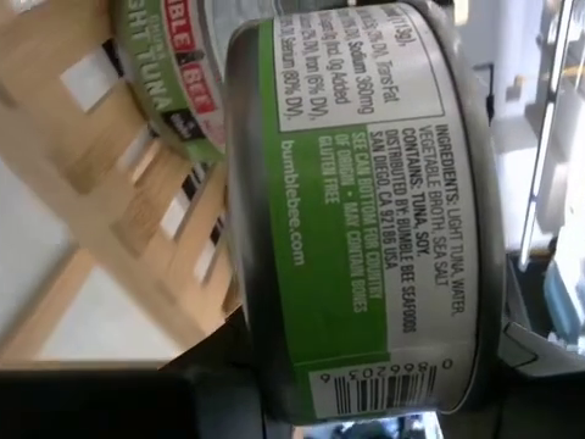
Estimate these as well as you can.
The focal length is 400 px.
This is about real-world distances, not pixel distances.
distance from the point at [518, 224] to the point at [575, 409] is roughly 4.394 m
The point at [390, 248] lies at roughly 0.056 m from the camera.
distance from the point at [56, 294] to the point at [390, 248] is roughly 0.328 m
Taking depth into account, the point at [508, 134] and the point at [435, 364] are 4.082 m apart.
